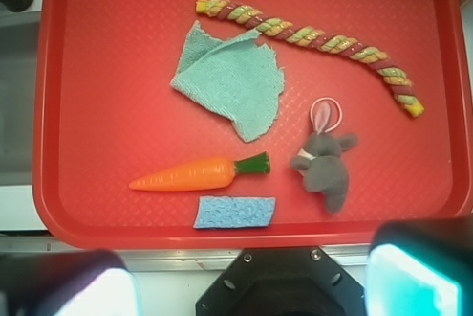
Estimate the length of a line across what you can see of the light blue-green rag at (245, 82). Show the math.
Real span: about 10.4 cm
Opposite edges: (186, 38), (278, 107)
Span in the image = sqrt((278 - 186)^2 + (107 - 38)^2) = 115 px
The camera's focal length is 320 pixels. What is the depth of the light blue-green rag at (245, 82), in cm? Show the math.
Distance = focal length * real span / span in the image = 320 * 10.4 / 115 = 28.9 cm
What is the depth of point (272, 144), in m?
0.29
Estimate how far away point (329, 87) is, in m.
0.30
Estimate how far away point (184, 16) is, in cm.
30.3
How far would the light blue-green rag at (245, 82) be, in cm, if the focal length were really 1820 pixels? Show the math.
Distance = focal length * real span / span in the image = 1820 * 10.4 / 115 = 164.6 cm
